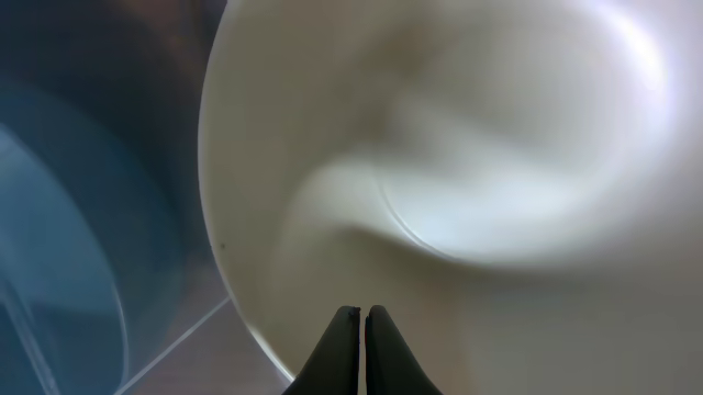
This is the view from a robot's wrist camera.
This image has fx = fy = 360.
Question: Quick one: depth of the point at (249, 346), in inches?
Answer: Approx. 7.5 in

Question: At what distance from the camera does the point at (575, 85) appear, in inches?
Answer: Approx. 4.9 in

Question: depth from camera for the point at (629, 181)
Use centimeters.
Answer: Approx. 12.8 cm

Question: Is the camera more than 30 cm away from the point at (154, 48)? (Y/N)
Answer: N

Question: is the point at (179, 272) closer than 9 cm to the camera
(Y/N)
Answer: N

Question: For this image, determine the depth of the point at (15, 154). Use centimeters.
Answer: Approx. 17.2 cm

